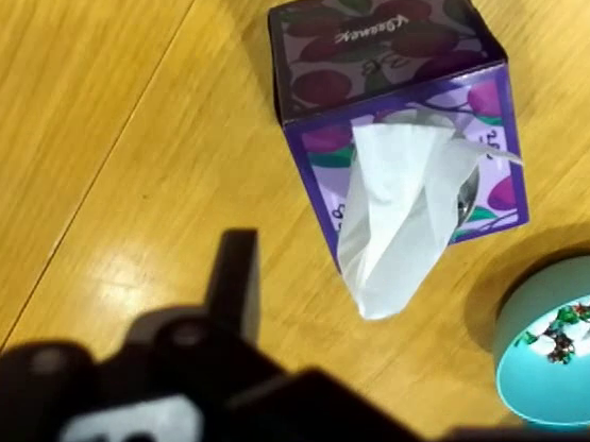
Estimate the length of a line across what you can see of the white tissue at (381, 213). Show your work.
Actual size ≈ 8.7 cm
Opposite edges: (339, 267), (452, 124)
Apparent size = √((452 - 339)² + (267 - 124)²) = 182 px
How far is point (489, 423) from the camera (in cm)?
79.1
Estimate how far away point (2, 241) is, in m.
0.568
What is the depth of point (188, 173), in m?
0.552
